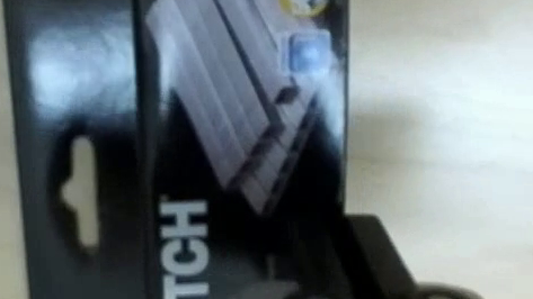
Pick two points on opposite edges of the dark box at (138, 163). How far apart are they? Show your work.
Actual span ≈ 6.8 cm
Edges: (19, 173), (343, 148)
Span in pixels = √((343 - 19)² + (173 - 148)²) = 325 px
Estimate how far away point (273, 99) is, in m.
0.157
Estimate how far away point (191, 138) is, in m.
0.159
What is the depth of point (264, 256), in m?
0.167
